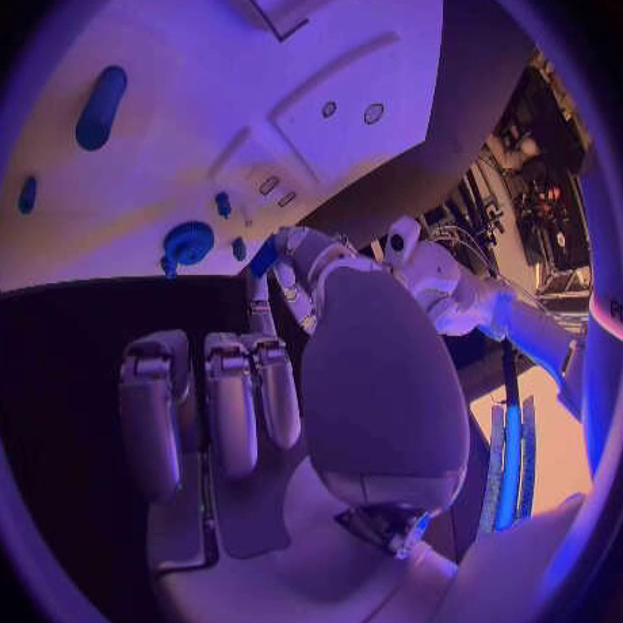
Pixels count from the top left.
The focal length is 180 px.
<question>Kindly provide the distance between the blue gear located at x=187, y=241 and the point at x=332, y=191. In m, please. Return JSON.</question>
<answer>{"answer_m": 0.195}</answer>
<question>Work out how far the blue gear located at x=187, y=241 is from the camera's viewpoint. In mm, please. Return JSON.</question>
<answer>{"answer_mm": 167}</answer>
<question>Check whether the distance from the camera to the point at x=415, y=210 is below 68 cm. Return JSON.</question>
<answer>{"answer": true}</answer>
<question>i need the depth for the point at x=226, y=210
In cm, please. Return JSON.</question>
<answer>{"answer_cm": 15.8}</answer>
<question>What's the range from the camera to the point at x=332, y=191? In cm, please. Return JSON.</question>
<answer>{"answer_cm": 23.7}</answer>
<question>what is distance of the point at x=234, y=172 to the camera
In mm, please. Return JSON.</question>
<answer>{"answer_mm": 132}</answer>
